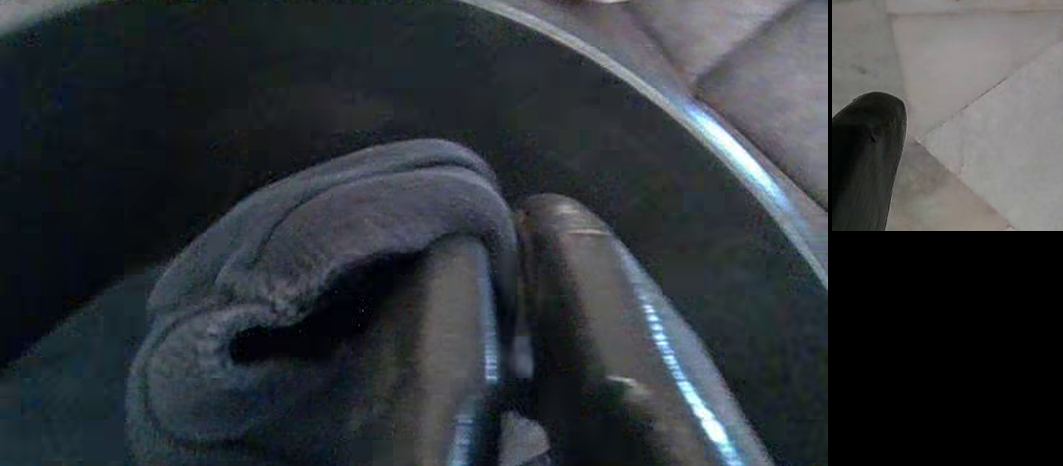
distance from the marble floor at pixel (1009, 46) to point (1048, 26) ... 75 mm
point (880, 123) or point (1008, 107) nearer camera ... point (880, 123)
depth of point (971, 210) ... 730 mm
